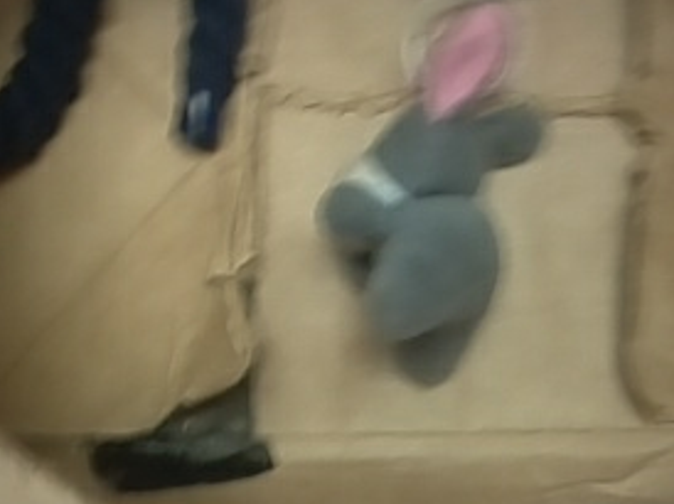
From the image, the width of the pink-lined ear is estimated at 1 inch.
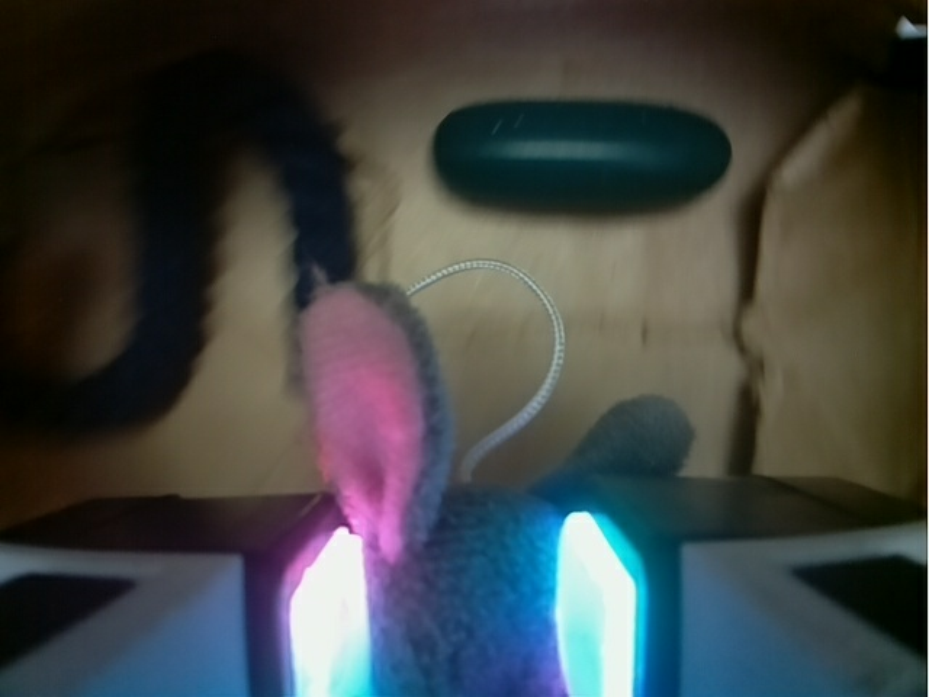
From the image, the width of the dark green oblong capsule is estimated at 1 inch.
